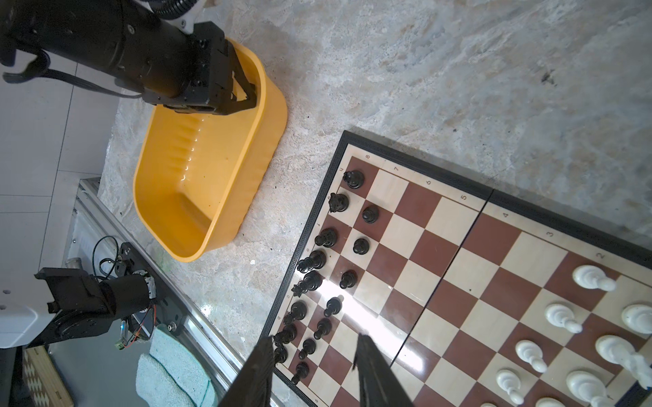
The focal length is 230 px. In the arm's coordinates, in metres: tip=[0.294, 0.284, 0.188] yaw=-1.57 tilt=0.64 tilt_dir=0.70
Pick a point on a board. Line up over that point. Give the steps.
Board: at (467, 263)
Going straight down, the gripper lands at: (376, 272)
Error right in the image ~ 0.079 m
Error up in the image ~ 0.015 m
Image right, in the arm's axes = (cos(yaw), sin(yaw)) = (cos(-1.57), sin(-1.57)) = (0.001, -1.000)
Image up, in the arm's axes = (-sin(yaw), cos(yaw)) = (1.000, 0.001)
Move = error right * image right + error up * image up = 0.079 * (0.001, -1.000) + 0.015 * (1.000, 0.001) = (0.015, -0.079) m
New position = tip + move = (0.294, 0.284) + (0.015, -0.079) = (0.309, 0.205) m
Length of the move = sqrt(0.015**2 + (-0.079)**2) = 0.080 m
Lined up already (within 0.02 m)? 0.080 >= 0.02, so no
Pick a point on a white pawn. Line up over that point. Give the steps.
White pawn: at (528, 351)
Going straight down, the gripper lands at: (376, 272)
Error right in the image ~ 0.119 m
Error up in the image ~ -0.047 m
Image right, in the arm's axes = (cos(yaw), sin(yaw)) = (cos(-1.57), sin(-1.57)) = (0.001, -1.000)
Image up, in the arm's axes = (-sin(yaw), cos(yaw)) = (1.000, 0.001)
Move = error right * image right + error up * image up = 0.119 * (0.001, -1.000) + (-0.047) * (1.000, 0.001) = (-0.047, -0.119) m
New position = tip + move = (0.294, 0.284) + (-0.047, -0.119) = (0.247, 0.165) m
Length of the move = sqrt((-0.047)**2 + (-0.119)**2) = 0.128 m
Lined up already (within 0.02 m)? 0.128 >= 0.02, so no
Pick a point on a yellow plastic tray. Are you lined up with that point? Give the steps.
Yellow plastic tray: at (204, 158)
Going straight down, the gripper lands at: (376, 272)
Error right in the image ~ -0.256 m
Error up in the image ~ 0.140 m
Image right, in the arm's axes = (cos(yaw), sin(yaw)) = (cos(-1.57), sin(-1.57)) = (0.001, -1.000)
Image up, in the arm's axes = (-sin(yaw), cos(yaw)) = (1.000, 0.001)
Move = error right * image right + error up * image up = -0.256 * (0.001, -1.000) + 0.140 * (1.000, 0.001) = (0.140, 0.256) m
New position = tip + move = (0.294, 0.284) + (0.140, 0.256) = (0.434, 0.540) m
Length of the move = sqrt(0.140**2 + 0.256**2) = 0.292 m
Lined up (within 0.02 m)? 0.292 >= 0.02, so no
